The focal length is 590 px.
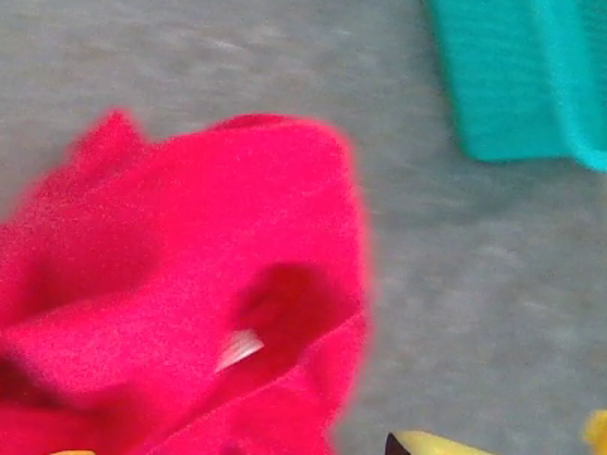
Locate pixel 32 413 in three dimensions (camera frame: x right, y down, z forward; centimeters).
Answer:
(-10.2, 7.0, 20.9)

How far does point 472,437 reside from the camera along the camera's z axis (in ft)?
1.416

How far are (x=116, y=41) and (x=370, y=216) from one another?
20.2cm

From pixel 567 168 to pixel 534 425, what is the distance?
0.764ft

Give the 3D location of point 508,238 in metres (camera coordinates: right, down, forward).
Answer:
(0.164, 0.010, 0.497)

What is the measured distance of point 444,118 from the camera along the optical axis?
480mm

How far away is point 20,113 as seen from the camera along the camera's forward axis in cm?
29.3

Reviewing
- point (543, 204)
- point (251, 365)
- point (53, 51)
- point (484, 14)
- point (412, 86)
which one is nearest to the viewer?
point (251, 365)

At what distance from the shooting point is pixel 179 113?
34.6 cm

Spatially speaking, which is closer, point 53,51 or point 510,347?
point 53,51

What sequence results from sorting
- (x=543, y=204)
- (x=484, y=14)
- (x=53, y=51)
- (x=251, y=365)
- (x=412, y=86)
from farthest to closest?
(x=543, y=204), (x=412, y=86), (x=484, y=14), (x=53, y=51), (x=251, y=365)

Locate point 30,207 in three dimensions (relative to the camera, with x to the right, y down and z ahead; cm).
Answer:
(-13.8, -1.0, 28.4)

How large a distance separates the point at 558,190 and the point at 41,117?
43.9 centimetres

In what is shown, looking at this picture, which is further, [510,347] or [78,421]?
[510,347]

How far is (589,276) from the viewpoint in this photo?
0.550m

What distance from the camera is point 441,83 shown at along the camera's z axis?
0.485 meters

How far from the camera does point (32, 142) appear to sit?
0.293m

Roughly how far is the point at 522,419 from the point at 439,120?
0.781 ft

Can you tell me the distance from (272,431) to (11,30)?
24.6 centimetres

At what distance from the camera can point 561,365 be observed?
19.82 inches

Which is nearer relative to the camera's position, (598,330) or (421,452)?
(421,452)

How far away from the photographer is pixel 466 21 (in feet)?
1.486

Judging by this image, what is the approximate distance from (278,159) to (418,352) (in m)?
0.255
